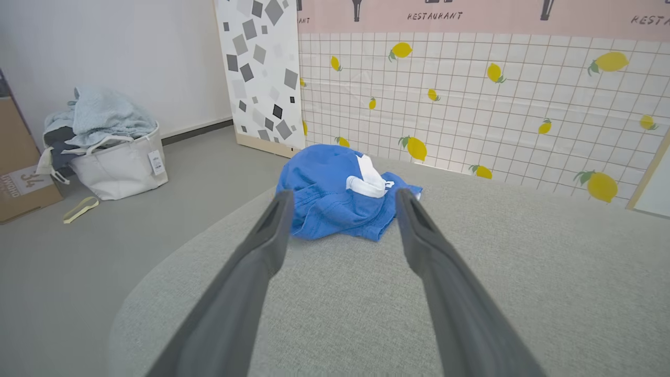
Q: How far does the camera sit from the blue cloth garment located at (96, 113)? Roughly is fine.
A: Approx. 103 centimeters
